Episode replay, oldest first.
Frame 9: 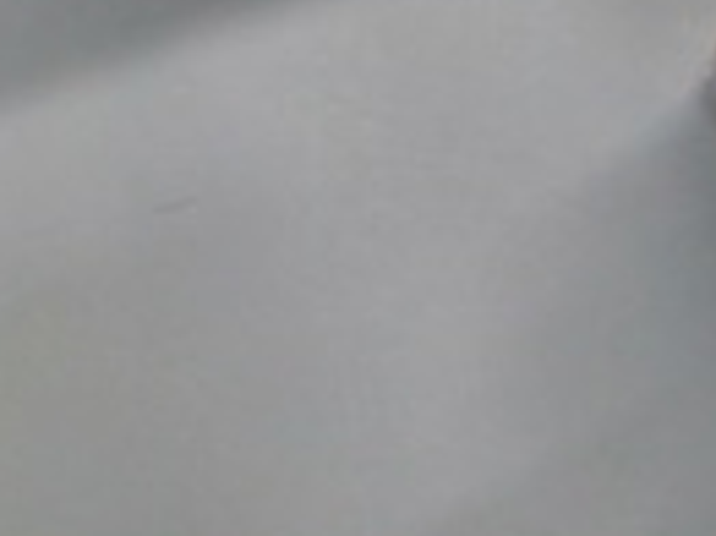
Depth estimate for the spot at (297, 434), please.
around 6 inches
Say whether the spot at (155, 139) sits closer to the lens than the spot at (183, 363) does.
no
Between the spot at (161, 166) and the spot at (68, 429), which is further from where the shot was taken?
the spot at (161, 166)
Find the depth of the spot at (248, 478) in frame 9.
around 6 inches
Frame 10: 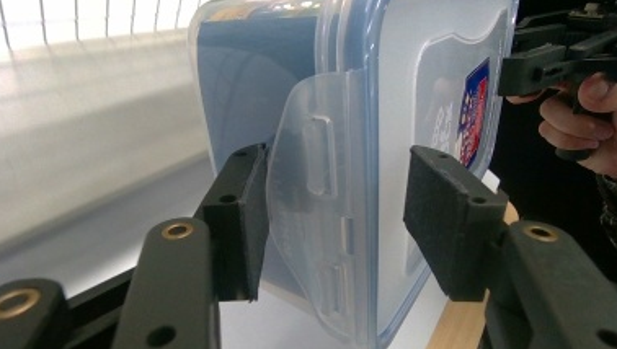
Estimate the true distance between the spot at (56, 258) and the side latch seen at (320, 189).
around 7 inches
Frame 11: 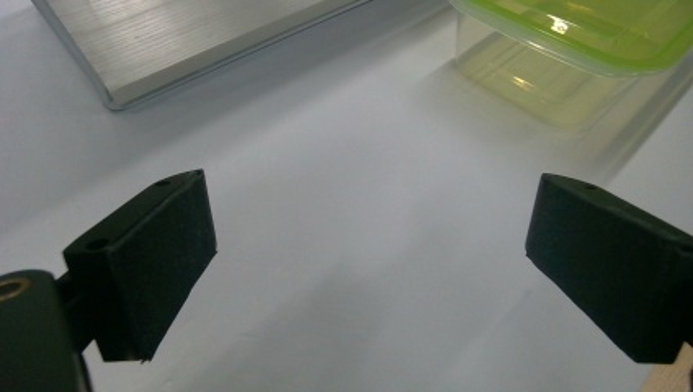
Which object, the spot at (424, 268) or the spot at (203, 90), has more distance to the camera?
the spot at (203, 90)
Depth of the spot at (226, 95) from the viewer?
around 8 inches
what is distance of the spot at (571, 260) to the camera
around 3 inches
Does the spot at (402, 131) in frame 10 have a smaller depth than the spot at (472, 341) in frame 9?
yes
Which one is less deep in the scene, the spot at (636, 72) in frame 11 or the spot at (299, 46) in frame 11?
the spot at (636, 72) in frame 11
